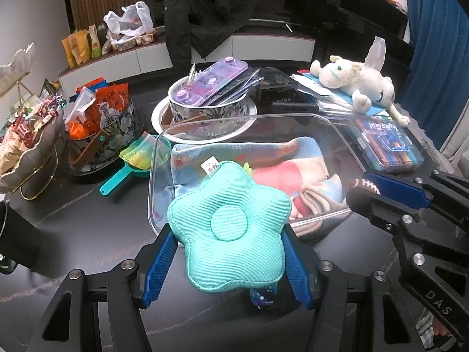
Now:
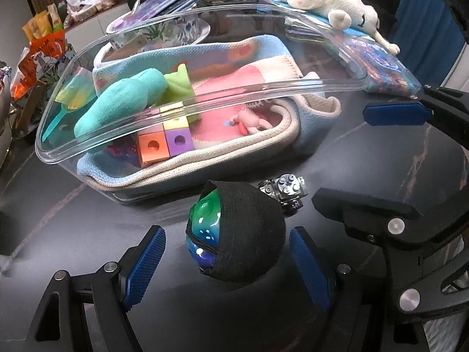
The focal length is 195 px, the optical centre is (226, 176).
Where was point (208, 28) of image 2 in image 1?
[255, 109]
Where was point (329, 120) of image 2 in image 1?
[341, 218]
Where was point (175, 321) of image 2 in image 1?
[226, 342]
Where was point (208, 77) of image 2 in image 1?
[258, 167]
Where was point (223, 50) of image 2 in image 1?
[274, 149]
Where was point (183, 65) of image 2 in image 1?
[250, 167]
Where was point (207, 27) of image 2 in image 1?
[254, 107]
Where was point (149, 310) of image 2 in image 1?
[208, 334]
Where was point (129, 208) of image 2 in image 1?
hidden
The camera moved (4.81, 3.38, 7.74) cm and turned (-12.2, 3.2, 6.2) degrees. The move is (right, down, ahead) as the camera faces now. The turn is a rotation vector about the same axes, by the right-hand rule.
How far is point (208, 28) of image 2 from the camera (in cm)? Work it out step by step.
Same point in image 1: (255, 109)
Lens distortion: too large to triangulate
Depth ≈ 24.0 cm
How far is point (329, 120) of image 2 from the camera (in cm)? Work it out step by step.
Same point in image 1: (341, 218)
Lens distortion: too large to triangulate
Depth ≈ 12.4 cm
